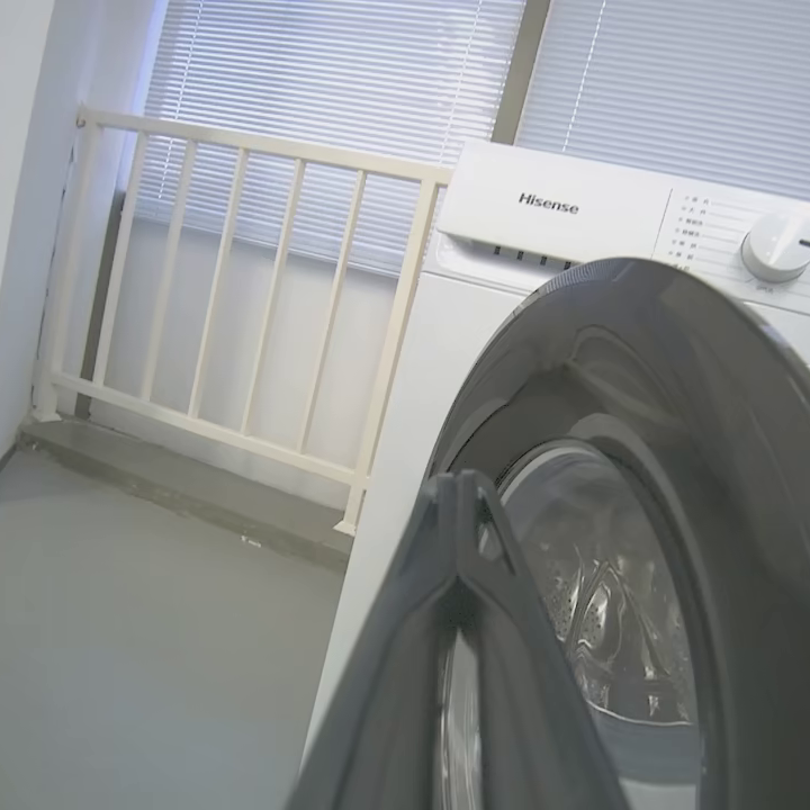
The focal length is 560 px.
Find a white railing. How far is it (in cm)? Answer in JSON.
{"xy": [370, 164], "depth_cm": 136.8}
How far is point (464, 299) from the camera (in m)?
0.51
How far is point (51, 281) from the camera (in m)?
1.51
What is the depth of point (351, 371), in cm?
143.2
